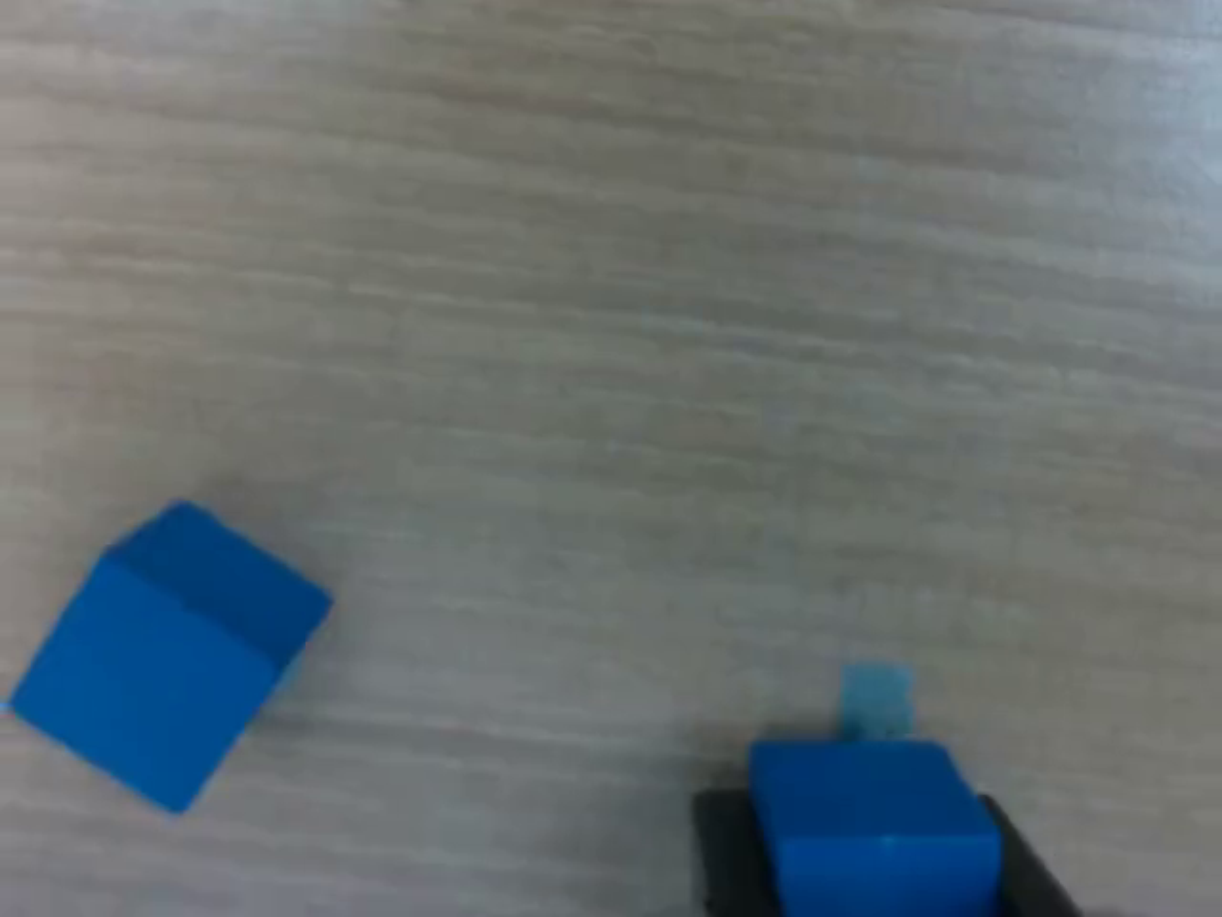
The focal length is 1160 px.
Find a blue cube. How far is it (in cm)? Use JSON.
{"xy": [184, 629], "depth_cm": 14.0}
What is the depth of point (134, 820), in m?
0.17
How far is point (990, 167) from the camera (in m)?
0.15
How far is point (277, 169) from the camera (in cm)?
15.2
